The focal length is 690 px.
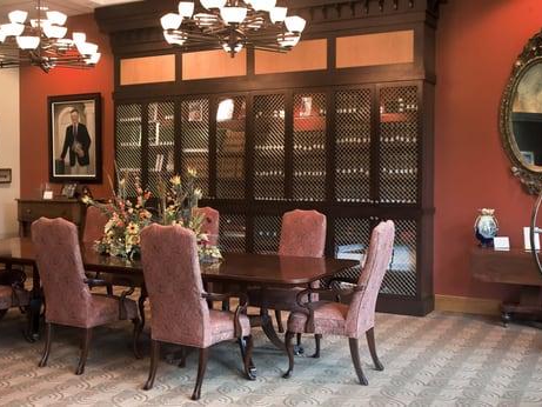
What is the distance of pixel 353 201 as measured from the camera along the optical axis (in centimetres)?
701

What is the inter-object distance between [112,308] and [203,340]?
1.01 m

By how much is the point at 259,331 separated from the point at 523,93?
3341 mm

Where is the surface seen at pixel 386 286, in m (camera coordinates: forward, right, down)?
(6.92, 1.15, 0.83)

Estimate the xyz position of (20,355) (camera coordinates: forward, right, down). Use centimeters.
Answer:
(522, -188, 114)

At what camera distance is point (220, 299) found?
4308 mm

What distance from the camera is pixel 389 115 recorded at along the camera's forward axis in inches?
269

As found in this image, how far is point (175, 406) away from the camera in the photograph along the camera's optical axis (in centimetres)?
409

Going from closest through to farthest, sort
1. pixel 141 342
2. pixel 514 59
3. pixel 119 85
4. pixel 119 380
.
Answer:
pixel 119 380 < pixel 141 342 < pixel 514 59 < pixel 119 85

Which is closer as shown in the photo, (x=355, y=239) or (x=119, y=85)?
(x=355, y=239)

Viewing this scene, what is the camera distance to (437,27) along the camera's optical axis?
6.93 m

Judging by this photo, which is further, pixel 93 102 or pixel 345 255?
pixel 93 102

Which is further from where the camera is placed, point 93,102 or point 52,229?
point 93,102

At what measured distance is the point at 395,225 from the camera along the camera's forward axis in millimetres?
6810

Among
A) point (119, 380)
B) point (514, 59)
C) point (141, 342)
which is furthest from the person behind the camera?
point (514, 59)

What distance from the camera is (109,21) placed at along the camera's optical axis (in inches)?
328

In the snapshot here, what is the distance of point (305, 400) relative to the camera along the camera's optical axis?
419 cm

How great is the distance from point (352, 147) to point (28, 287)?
4116 mm

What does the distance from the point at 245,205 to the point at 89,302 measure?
9.95 ft

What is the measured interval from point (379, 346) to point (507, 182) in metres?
2.27

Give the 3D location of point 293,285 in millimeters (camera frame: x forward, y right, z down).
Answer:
(4242, 136, 499)

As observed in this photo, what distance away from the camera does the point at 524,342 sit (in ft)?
18.5

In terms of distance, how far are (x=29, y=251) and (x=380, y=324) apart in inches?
123
